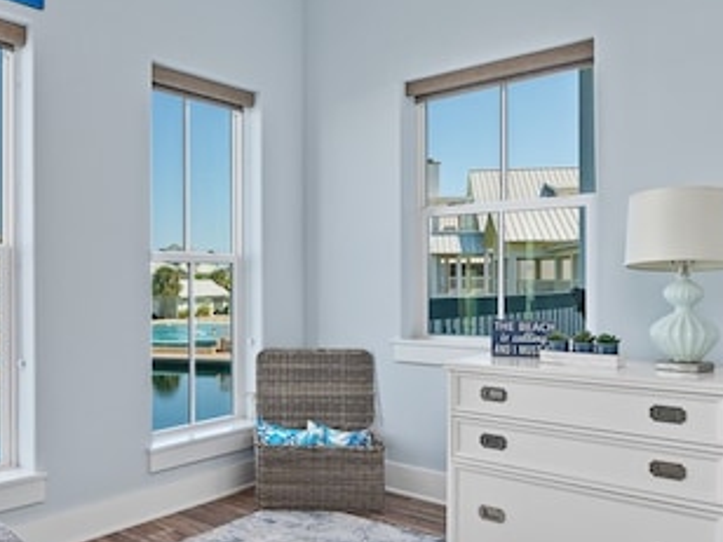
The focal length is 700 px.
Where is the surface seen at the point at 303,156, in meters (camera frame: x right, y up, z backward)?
(-0.38, 0.71, -4.35)

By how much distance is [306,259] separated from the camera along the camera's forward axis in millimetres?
4333

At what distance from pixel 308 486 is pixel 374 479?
34 cm

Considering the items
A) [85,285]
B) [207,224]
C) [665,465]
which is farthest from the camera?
[207,224]

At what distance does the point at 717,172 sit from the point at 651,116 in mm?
367

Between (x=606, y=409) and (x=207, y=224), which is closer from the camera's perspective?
(x=606, y=409)

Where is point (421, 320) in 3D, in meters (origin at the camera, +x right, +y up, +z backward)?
(0.31, -0.28, -4.05)

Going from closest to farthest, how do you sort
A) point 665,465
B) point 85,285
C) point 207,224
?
point 665,465 → point 85,285 → point 207,224

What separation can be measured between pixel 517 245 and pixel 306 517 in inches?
69.0

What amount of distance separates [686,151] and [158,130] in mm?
2467

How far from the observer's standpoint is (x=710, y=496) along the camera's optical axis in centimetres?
250

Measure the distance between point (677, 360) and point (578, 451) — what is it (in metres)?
0.48

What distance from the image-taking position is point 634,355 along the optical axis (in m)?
3.30

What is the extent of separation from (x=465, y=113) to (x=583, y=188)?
0.78 m

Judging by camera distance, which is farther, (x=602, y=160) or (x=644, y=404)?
(x=602, y=160)

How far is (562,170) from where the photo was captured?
11.9ft

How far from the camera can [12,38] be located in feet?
9.17

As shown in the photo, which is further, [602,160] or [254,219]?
[254,219]

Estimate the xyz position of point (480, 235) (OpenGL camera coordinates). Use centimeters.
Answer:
(61, 19, -389)

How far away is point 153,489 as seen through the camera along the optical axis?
335 cm

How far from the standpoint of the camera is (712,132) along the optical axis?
3.13 metres

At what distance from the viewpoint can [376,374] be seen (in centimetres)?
404

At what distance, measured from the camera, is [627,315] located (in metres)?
3.31
